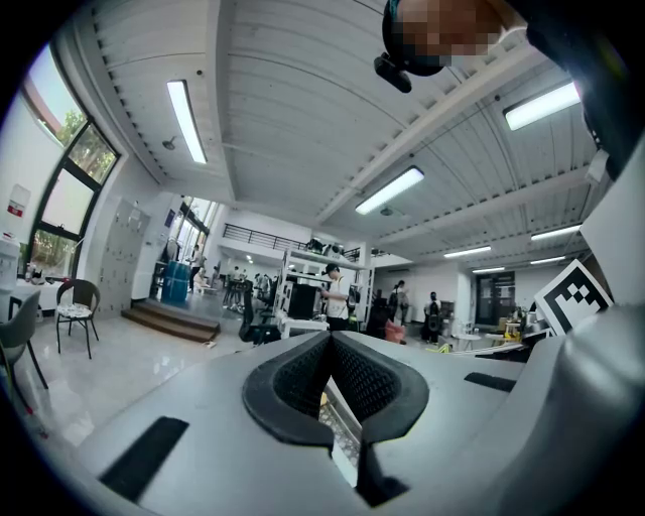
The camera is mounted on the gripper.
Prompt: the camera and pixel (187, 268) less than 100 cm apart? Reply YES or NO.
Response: NO

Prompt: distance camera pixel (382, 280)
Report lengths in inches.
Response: Around 235.6 in.

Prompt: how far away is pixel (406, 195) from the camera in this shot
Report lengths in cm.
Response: Roughly 221.2 cm from the viewpoint.

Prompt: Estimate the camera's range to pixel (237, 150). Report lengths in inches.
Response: The camera is 66.6 in from pixel (237, 150).

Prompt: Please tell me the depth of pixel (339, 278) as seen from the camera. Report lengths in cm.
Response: 236.8 cm from the camera.

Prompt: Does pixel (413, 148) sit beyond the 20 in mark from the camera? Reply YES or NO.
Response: YES

